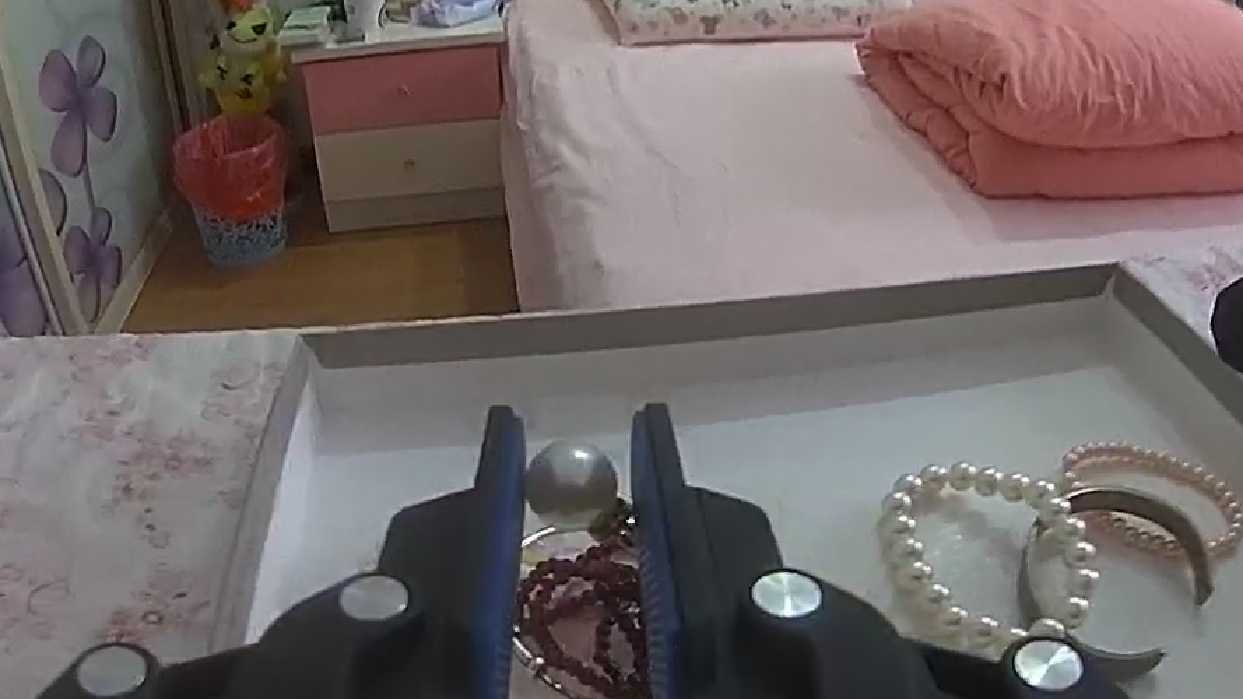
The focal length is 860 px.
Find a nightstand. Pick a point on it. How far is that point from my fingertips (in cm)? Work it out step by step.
Where the fingertips would meet: at (577, 447), depth ≈ 13.1 cm
Nightstand: at (407, 104), depth ≈ 185.1 cm
Ahead = object depth − fingertip depth = 185.1 − 13.1 = 172.0 cm
Right of the fingertips ≈ -37.5 cm
Down from the fingertips ≈ -29.8 cm
Total distance = √(ahead² + right² + down²) = √(172.0² + (-37.5)² + (-29.8)²) = 178.5 cm
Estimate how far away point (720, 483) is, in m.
0.261
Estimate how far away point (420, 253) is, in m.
1.881
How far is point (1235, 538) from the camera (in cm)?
20.5
